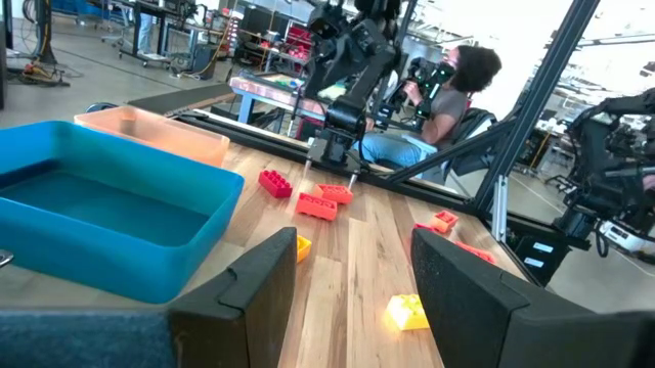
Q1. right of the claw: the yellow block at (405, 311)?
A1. Yes.

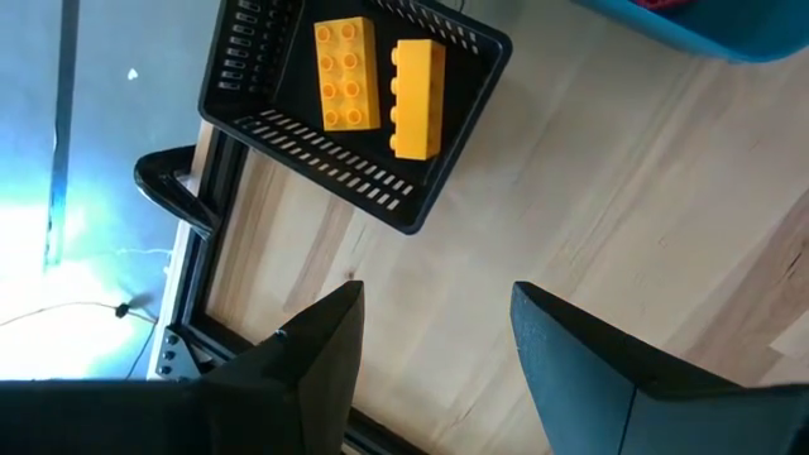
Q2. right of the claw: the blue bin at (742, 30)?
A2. Yes.

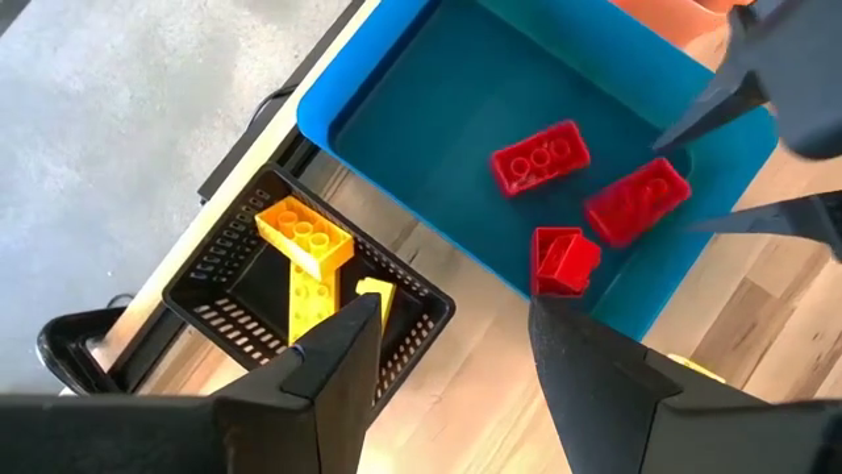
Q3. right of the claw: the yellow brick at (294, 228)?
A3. No.

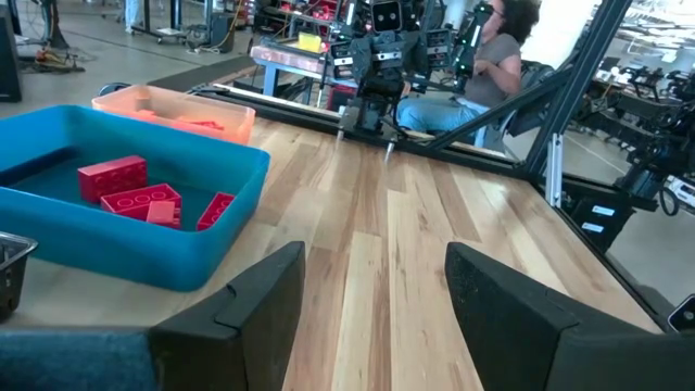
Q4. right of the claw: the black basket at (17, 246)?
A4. No.

